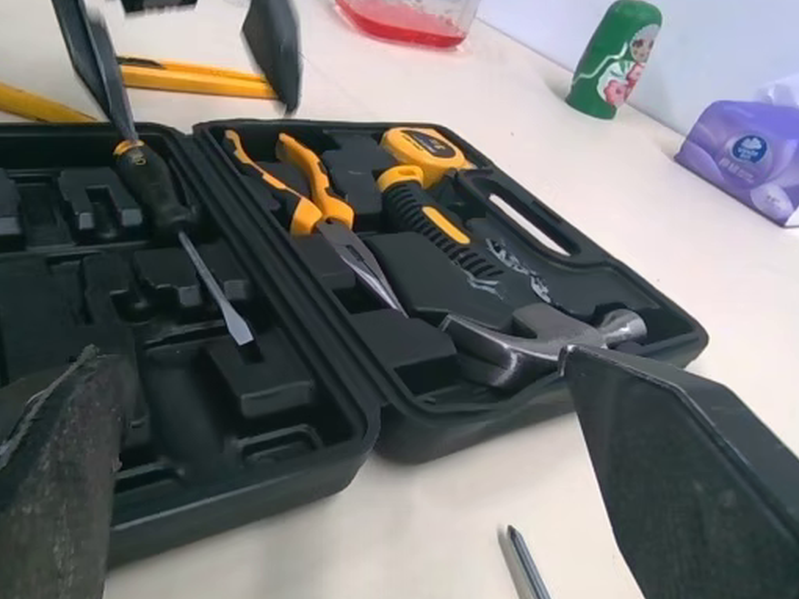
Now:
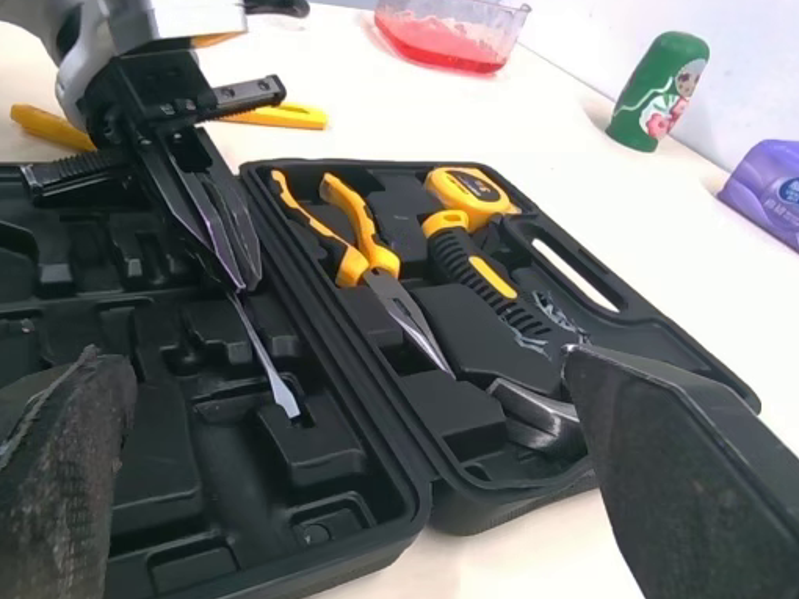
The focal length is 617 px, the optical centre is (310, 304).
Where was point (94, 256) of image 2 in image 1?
[44, 212]
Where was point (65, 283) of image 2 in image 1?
[13, 235]
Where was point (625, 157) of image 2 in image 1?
[584, 124]
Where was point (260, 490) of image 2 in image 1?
[211, 423]
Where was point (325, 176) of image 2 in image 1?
[279, 135]
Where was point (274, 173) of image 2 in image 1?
[228, 132]
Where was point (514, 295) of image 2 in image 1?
[467, 241]
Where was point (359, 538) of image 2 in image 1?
[306, 458]
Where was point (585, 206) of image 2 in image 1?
[543, 167]
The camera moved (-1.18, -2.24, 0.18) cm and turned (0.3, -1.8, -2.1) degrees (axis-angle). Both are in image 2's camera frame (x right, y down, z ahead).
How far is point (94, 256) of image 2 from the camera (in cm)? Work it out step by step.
Match in image 1: (44, 212)
Lens distortion: small
Without the rotation = (44, 212) rotated by (-0.3, 1.8, 2.1) degrees = (70, 207)
Parallax in y = 207 − 256 = -49 px
Pixels from centre = 207 − 304 = -97 px
Depth = (focal length × move down − pixels from centre × move ahead) / parallax = (617 × (-2.24) − (-97) × 0.18) / (-49) = (-1382.08 − (-17.46)) / (-49) = -1364.62 / (-49) = 27.8 cm
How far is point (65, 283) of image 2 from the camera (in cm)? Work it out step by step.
Match in image 1: (13, 235)
Lens distortion: small
Without the rotation = (13, 235) rotated by (-0.3, 1.8, 2.1) degrees = (39, 229)
Parallax in y = 229 − 283 = -54 px
Pixels from centre = 229 − 304 = -75 px
Depth = (focal length × move down − pixels from centre × move ahead) / parallax = (617 × (-2.24) − (-75) × 0.18) / (-54) = (-1382.08 − (-13.5)) / (-54) = -1368.58 / (-54) = 25.3 cm
